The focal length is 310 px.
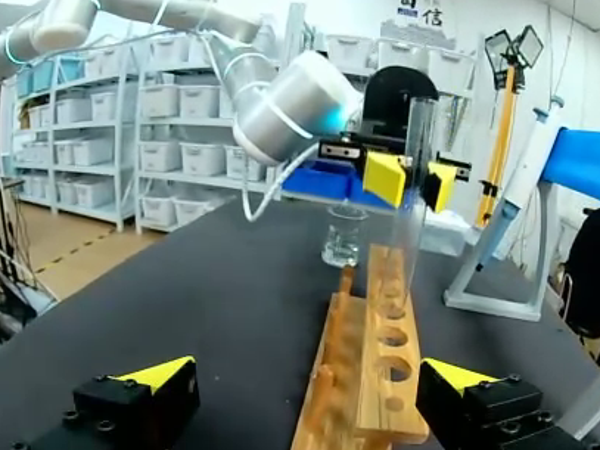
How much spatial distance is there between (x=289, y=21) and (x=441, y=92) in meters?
1.044

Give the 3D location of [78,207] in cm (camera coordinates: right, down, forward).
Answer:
(-219.1, -22.8, 252.2)

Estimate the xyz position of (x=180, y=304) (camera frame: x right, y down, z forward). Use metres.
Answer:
(-0.137, 0.088, 0.329)

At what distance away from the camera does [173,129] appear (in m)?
2.575

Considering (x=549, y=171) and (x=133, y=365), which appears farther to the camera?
(x=549, y=171)

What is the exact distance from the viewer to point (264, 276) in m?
0.419

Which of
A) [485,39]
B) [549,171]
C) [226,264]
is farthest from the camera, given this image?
[485,39]

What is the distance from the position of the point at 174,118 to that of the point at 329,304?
212.3 cm

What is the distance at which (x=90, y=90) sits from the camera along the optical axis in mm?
2577

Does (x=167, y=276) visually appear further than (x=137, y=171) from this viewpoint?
No

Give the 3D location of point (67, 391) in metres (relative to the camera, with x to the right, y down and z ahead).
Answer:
(-0.196, 0.131, 0.175)

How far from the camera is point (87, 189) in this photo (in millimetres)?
2460

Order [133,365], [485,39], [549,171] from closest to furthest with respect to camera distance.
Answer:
[133,365] → [549,171] → [485,39]

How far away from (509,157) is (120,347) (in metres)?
2.633

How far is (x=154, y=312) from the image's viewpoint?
30.6 centimetres

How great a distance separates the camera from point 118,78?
2.228 m

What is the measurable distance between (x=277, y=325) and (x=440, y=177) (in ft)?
0.739

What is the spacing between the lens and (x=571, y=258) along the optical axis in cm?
113.5

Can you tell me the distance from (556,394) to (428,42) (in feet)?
8.159

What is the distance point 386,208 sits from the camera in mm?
1847

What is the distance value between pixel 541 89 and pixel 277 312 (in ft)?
8.989

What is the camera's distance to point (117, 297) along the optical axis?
1.050ft
